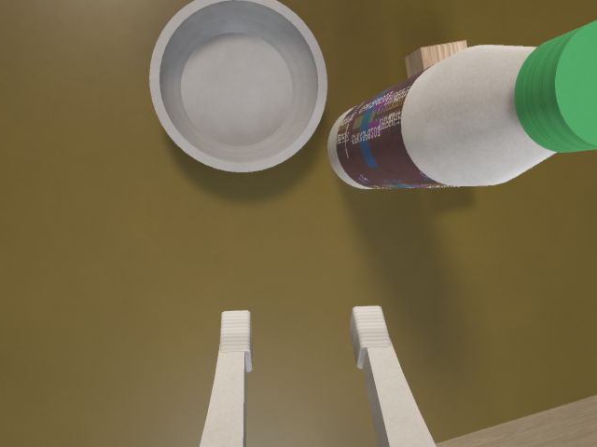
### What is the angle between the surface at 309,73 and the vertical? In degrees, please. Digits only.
29

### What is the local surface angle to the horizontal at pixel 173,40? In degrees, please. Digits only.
66

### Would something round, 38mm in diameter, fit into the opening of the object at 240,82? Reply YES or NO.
YES

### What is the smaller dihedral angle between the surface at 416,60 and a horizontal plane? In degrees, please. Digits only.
90

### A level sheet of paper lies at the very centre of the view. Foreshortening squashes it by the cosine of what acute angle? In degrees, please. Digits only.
14

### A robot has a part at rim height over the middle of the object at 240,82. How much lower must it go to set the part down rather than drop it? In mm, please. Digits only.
15

